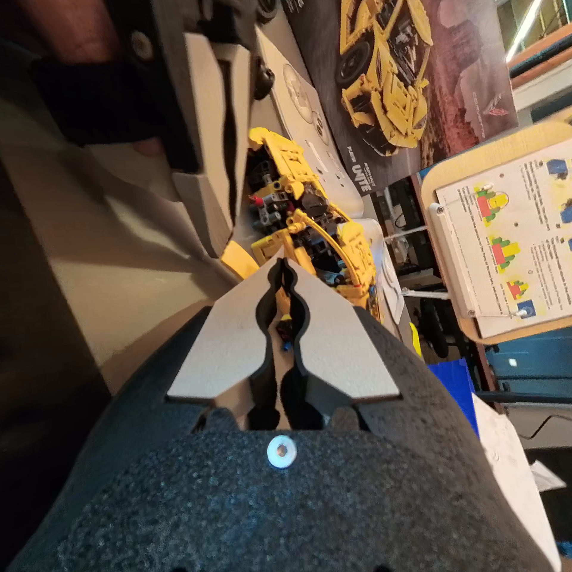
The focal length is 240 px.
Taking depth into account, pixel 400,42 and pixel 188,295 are 525 millimeters apart.
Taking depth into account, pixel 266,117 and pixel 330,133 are 248 millimeters apart.
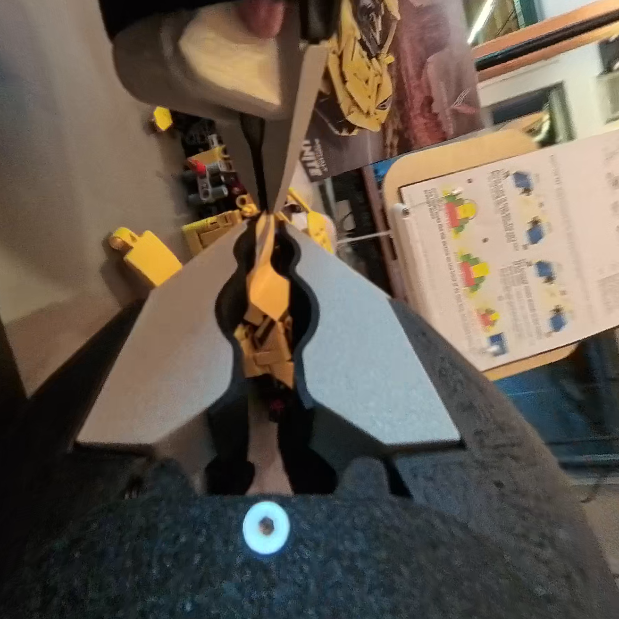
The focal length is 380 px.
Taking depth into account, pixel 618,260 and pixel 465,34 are 400 millimeters apart.
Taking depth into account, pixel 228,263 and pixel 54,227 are 77 millimeters apart.
